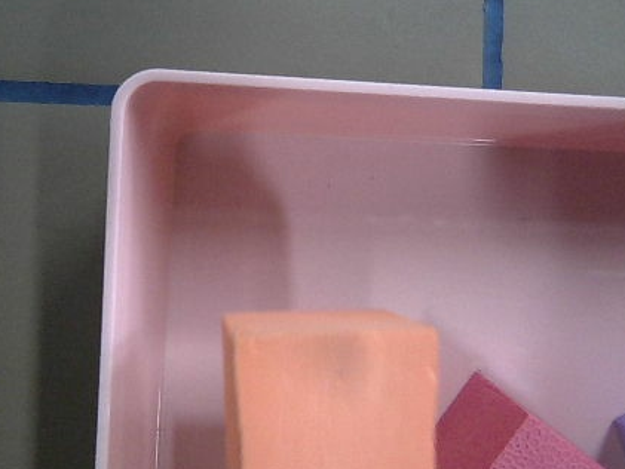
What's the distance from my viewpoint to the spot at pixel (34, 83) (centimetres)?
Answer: Maybe 32.0 centimeters.
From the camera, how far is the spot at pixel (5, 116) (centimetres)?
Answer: 31.9 centimeters.
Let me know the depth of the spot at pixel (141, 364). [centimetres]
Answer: 28.0 centimeters.
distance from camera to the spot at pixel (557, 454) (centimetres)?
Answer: 29.1 centimeters from the camera.
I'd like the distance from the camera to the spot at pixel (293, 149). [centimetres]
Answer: I'd say 33.3 centimeters.
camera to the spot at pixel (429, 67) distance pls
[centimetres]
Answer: The camera is 33.9 centimeters from the spot at pixel (429, 67).
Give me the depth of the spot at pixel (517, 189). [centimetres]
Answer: Roughly 34.6 centimeters.
